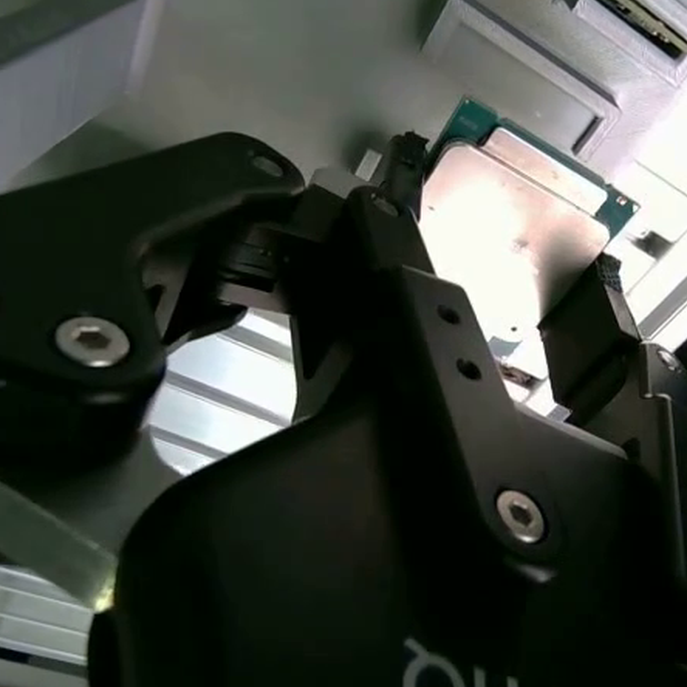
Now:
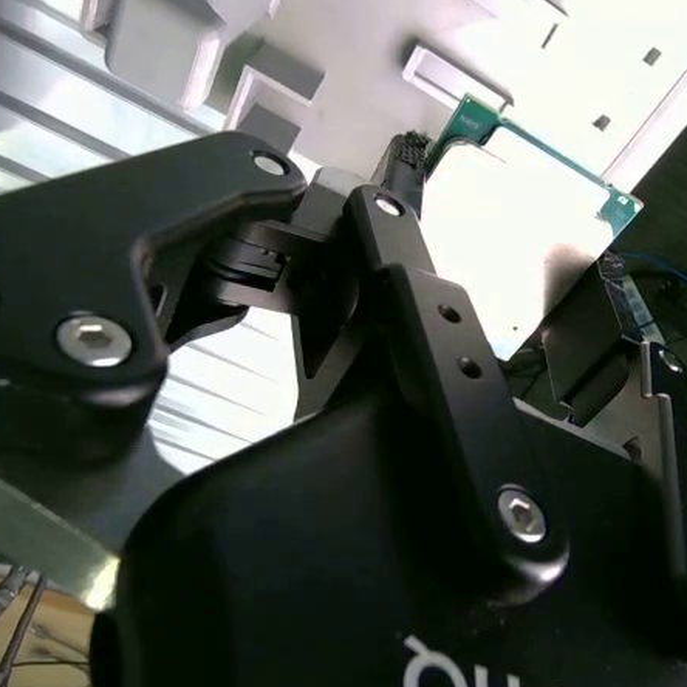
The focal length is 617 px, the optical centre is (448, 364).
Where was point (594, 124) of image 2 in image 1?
[652, 249]
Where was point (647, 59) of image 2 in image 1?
out of view
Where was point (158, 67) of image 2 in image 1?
out of view
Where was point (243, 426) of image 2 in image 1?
hidden
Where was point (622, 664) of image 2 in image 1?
on the gripper
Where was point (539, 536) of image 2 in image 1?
on the gripper
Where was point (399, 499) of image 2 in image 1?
on the gripper
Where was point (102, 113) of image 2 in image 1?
out of view
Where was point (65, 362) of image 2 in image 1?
on the gripper
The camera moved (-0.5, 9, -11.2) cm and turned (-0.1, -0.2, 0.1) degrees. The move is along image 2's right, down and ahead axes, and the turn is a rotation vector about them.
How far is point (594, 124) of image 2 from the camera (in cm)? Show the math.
Match in image 1: (652, 249)
Lens distortion: small
With the camera's turn undone = (652, 249) rotated by (0.1, 0.2, -0.1) degrees = (654, 247)
Disparity in y = 247 - 124 = 123 px
Pixels from centre = 247 - 364 = -117 px
Depth = (focal length × move down - pixels from centre × move ahead) / disparity = (617 × 9 - (-117) × (-11.2)) / 123 = (5553 - 1310.4) / 123 = 4242.6 / 123 = 34.5 cm
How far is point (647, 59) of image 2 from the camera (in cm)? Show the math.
Match in image 1: out of view, so can't triangulate
Estimated depth ≈ 31.5 cm
